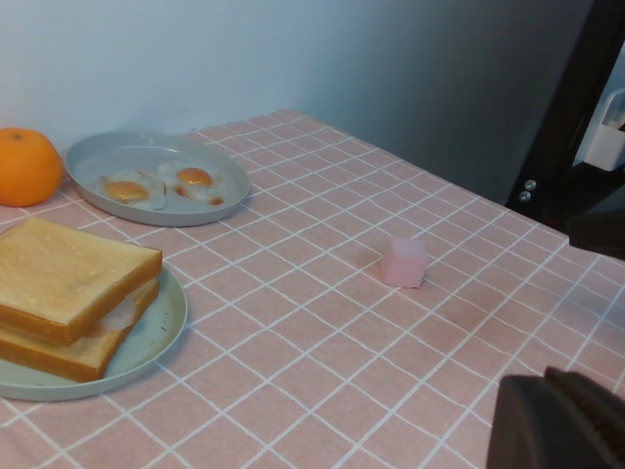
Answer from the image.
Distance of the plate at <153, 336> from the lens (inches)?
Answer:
19.8
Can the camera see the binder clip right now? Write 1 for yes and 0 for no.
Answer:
0
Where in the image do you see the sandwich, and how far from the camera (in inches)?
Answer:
<44, 295>, 17.1 in
